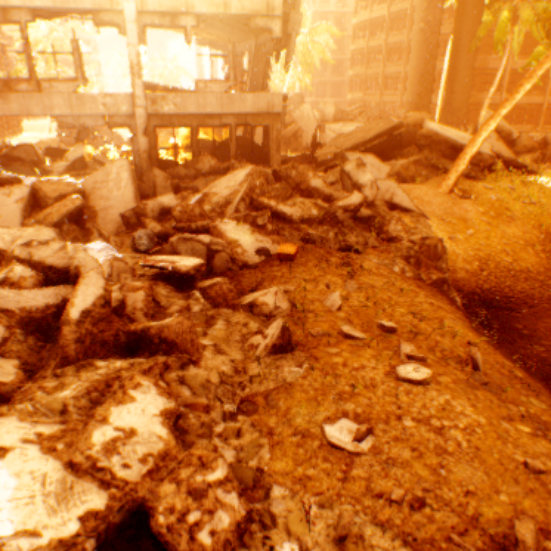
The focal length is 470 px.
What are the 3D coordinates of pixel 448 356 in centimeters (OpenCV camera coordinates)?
(281, 135, 762)

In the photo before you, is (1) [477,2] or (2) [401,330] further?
(1) [477,2]

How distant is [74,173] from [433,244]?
15233mm

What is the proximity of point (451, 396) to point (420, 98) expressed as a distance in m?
30.3

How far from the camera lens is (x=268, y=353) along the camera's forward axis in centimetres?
677

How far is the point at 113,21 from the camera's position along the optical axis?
51.4 feet

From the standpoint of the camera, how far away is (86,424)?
495cm

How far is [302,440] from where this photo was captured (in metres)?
5.49

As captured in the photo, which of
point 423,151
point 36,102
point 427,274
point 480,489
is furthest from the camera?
point 423,151

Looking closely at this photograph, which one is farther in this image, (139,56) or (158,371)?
(139,56)

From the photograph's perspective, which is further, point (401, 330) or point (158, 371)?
point (401, 330)

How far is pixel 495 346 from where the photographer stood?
369 inches

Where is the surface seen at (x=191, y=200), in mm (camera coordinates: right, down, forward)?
(-2527, -2195, 14412)

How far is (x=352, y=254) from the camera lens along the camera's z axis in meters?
11.5

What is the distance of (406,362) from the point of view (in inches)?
277

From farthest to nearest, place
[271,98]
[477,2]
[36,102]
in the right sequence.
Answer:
[477,2]
[271,98]
[36,102]

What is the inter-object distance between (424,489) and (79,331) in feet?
14.8

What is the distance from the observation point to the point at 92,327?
20.5 ft

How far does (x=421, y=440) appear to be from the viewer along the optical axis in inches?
214

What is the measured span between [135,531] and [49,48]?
68.0 m

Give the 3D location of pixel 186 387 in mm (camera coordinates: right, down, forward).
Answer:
(-1141, 1469, 5984)

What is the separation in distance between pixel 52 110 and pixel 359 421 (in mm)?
14995

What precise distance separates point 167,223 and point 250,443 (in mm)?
8779
